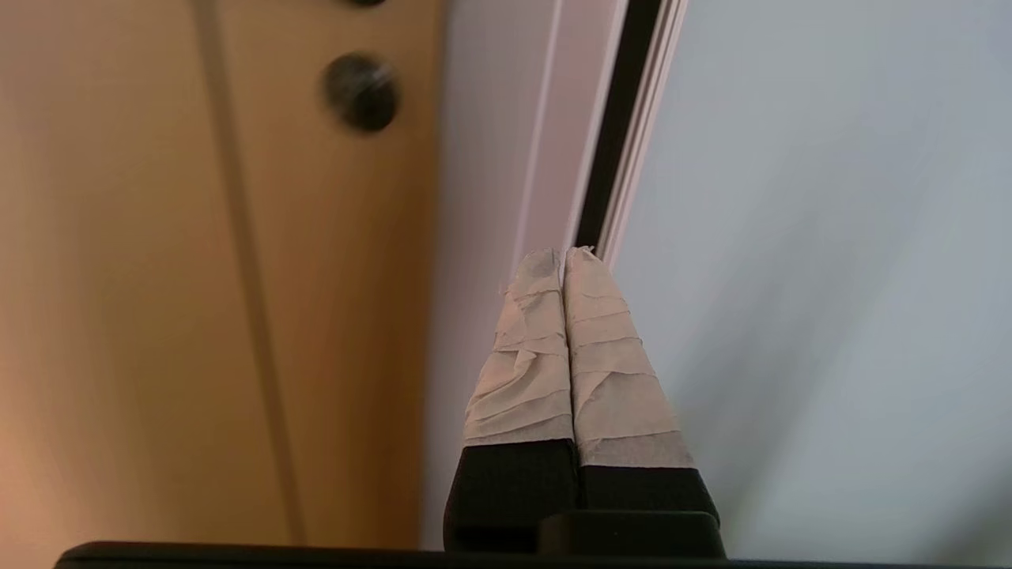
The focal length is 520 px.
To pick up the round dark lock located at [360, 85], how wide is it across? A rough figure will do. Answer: 6 cm.
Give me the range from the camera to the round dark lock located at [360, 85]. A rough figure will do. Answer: 39 cm.
